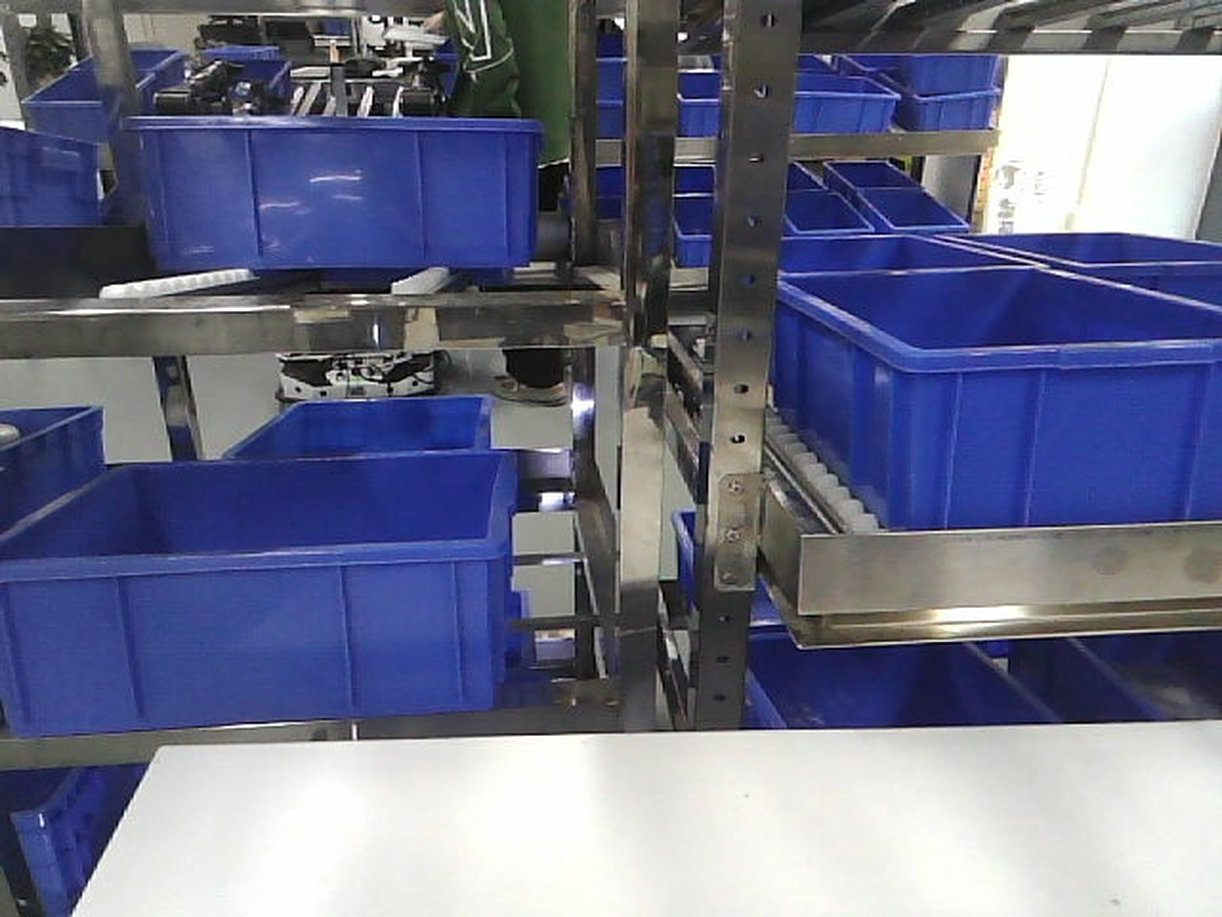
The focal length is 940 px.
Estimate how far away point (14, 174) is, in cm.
114.3
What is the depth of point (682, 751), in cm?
78.3
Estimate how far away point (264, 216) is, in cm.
111.3
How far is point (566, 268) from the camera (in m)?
1.471
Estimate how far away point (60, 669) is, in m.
0.857
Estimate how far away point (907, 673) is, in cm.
143.4
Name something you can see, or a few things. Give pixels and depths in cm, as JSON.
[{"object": "stainless steel shelf rack", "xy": [835, 581], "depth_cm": 76.0}, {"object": "upper blue plastic bin", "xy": [220, 191], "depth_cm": 111.3}, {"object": "right blue plastic bin", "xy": [978, 396], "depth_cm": 74.4}, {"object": "large blue plastic bin", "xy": [275, 587], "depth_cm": 85.0}]
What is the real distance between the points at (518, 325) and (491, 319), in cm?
2.2
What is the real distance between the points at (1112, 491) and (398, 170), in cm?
82.9
